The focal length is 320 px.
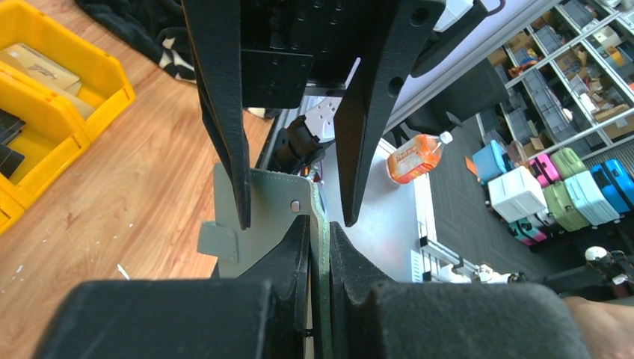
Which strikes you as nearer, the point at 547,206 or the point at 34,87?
the point at 34,87

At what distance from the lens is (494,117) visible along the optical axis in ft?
16.147

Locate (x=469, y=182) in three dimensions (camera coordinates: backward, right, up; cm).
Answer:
(-379.7, 172.8, 0.1)

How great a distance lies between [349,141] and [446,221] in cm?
302.1

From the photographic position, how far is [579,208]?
3.415 m

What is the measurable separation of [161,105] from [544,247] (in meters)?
4.700

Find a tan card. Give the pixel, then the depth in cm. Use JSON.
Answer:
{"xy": [38, 63], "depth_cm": 47.6}

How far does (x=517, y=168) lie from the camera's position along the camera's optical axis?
3708 millimetres

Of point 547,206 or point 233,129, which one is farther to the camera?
point 547,206

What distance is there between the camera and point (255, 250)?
0.184 m

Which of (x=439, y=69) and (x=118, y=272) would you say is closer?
(x=118, y=272)

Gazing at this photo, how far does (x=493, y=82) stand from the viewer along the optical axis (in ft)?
7.686

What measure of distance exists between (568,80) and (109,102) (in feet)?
17.751

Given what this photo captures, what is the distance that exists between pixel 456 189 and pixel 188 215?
3.372 meters

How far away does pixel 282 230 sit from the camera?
6.73 inches

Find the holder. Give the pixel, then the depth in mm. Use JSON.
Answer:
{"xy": [262, 213], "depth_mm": 178}

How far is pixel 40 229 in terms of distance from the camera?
397 millimetres

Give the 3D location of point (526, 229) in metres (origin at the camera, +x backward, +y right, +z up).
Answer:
(-3.841, 2.449, -0.555)

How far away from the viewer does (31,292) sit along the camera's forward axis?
1.201 feet
